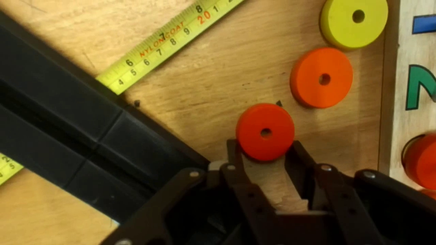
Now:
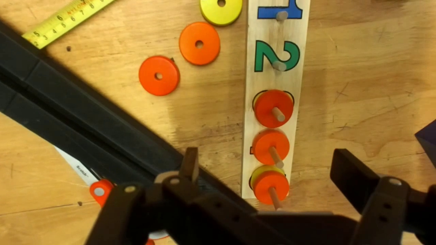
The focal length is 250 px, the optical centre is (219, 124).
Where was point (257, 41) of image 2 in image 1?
[410, 66]
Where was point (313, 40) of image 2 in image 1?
out of view
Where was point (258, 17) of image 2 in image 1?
[413, 32]
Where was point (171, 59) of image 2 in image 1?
[279, 103]
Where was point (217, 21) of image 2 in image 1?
[350, 44]
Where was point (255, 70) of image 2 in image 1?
[407, 107]
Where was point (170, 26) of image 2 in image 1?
[276, 58]
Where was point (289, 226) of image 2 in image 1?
on the gripper
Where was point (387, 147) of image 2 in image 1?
out of view
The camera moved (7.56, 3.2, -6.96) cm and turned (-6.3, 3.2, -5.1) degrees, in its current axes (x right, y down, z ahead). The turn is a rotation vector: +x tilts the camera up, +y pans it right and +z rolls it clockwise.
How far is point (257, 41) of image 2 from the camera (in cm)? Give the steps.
Match in image 1: (410, 66)
Lens distortion: small
With the camera's turn undone = (410, 66) rotated by (6.3, -3.2, 5.1) degrees = (399, 56)
Disparity in x = 399 - 257 = 142 px
Pixels from centre = 399 - 219 = 180 px
Depth = (focal length * move right - pixels from centre * move ahead) / disparity = (250 * 7.56 - 180 * (-6.96)) / 142 = (1890 - (-1252.8)) / 142 = 3142.8 / 142 = 22.1 cm
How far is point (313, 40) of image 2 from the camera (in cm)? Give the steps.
Match in image 1: out of view, so can't triangulate
Depth by eye: about 23.6 cm
